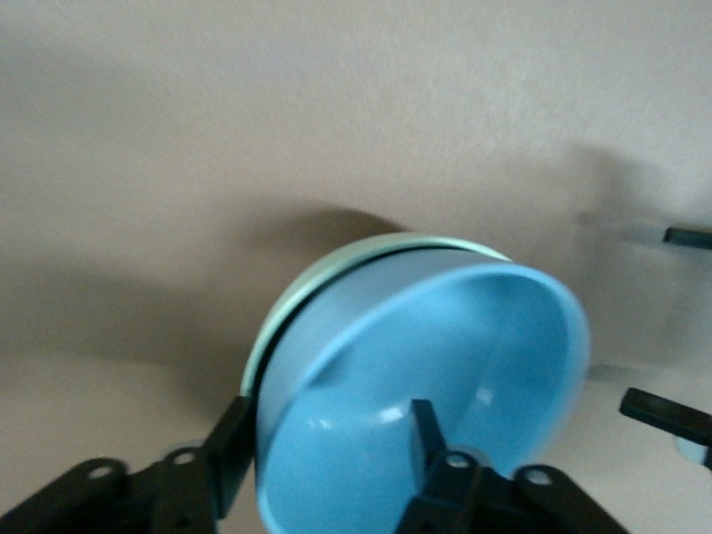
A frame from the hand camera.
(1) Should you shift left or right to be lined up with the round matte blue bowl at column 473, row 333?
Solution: right
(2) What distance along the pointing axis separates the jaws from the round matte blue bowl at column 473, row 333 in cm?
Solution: 3.4 centimeters
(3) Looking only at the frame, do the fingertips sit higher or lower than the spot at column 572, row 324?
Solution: lower
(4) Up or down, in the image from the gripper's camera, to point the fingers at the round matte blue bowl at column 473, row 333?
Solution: up
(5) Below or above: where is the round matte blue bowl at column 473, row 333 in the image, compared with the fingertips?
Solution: above
